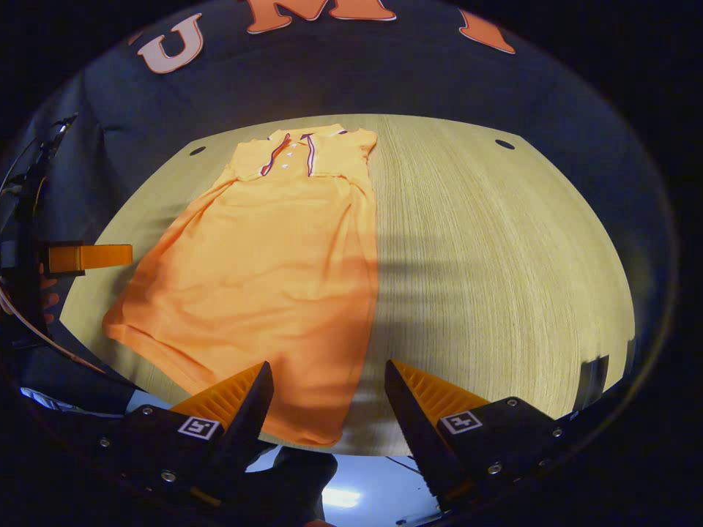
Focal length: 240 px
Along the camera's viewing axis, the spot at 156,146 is 52 cm out.
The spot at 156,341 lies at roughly 17 cm from the camera.
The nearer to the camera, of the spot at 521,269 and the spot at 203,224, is the spot at 521,269.
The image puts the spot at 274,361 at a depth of 17 cm.
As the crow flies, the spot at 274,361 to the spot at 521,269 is 28 cm.
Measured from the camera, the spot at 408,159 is 35 cm away.
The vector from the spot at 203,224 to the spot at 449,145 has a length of 48 cm.
